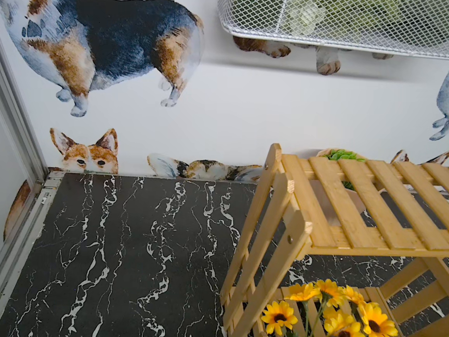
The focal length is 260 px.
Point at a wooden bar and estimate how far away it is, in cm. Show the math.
Location: (417, 217)
Edge pixels: (377, 161), (440, 249)
Size in the image = sqrt((440 - 377)^2 + (249 - 161)^2) = 108 px
Real size: about 9.2 cm
Distance from the camera = focal length * real size / size in the image = 260 * 9.2 / 108 = 22.1 cm
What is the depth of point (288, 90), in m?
0.519
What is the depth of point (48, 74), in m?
0.476
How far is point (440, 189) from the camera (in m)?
0.346
